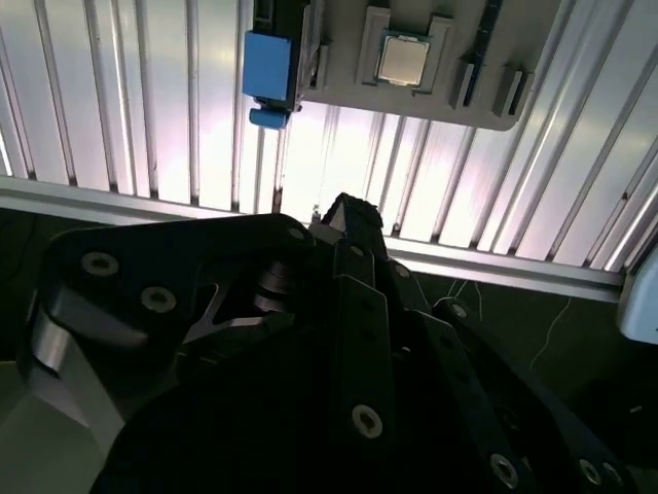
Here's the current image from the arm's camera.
Prompt: depth from camera for the small square chip seen at (403, 58)
In cm, please.
Response: 30.4 centimeters

Prompt: Please determine whether pixel (522, 298) is closer to the camera than pixel (531, 384). Answer yes or no.
Response: No

Prompt: In this photo, does pixel (554, 237) lie less than 70 centimeters from the point the shot was taken from? Answer yes or no.
Response: Yes

Prompt: What distance is there between the small square chip seen at (403, 58) and pixel (616, 104), in cm?
Response: 18.5 centimeters

Prompt: What's the z-distance of pixel (108, 243) from the camera, in cm?
Response: 7.8 centimeters

Prompt: Would you say pixel (278, 135) sits under 50 centimeters away from the camera? Answer yes or no.
Response: Yes

Prompt: Next, the distance between pixel (522, 298) and pixel (278, 135). In cm, please.
Response: 138.3 centimeters

Prompt: Distance of pixel (394, 239) relative to pixel (554, 237), in cm?
Response: 15.8 centimeters

